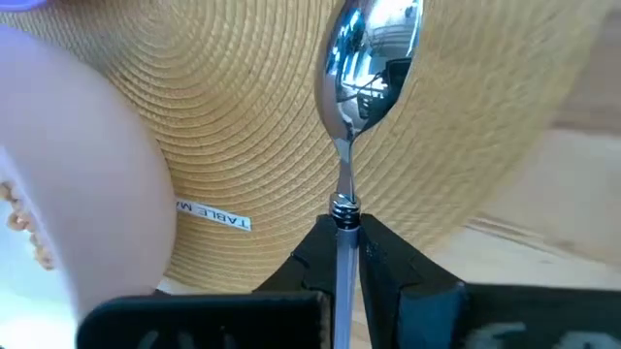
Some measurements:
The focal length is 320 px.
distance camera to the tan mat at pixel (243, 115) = 16.4 cm.
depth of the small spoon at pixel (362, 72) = 9.7 cm.
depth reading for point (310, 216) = 17.1 cm.
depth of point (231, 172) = 18.1 cm.
